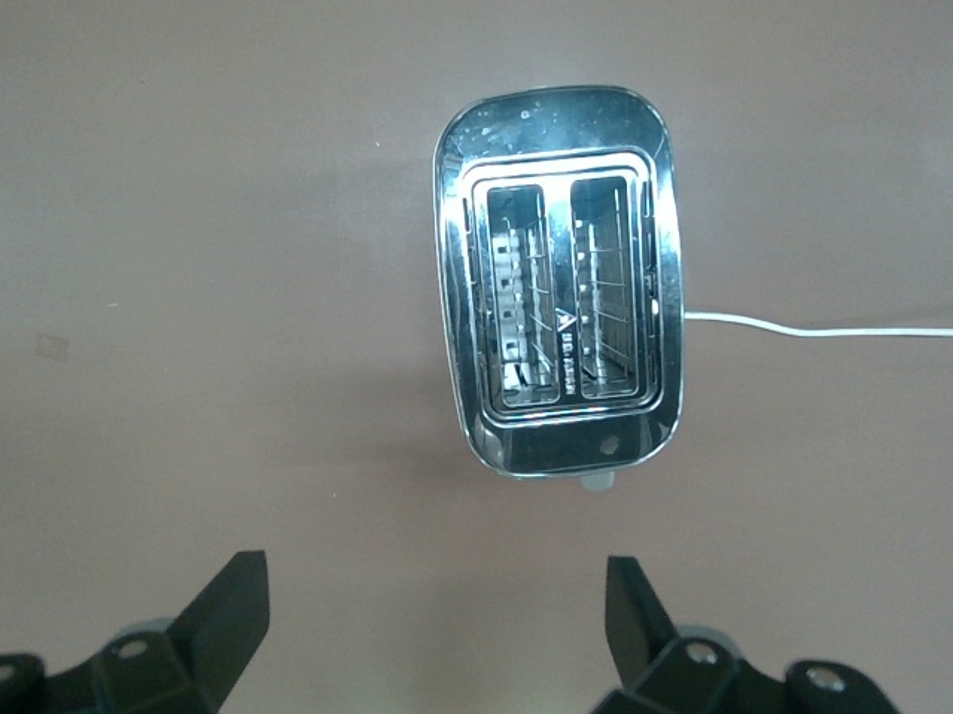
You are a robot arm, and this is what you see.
Input: Teleop here, how wide is the toaster so I can set the jaws? (Unit: m)
Output: 0.154 m
Input: So how far away from us is the toaster in this picture? (Unit: m)
Output: 0.368 m
Input: length the toaster please
(Unit: m)
Output: 0.248 m
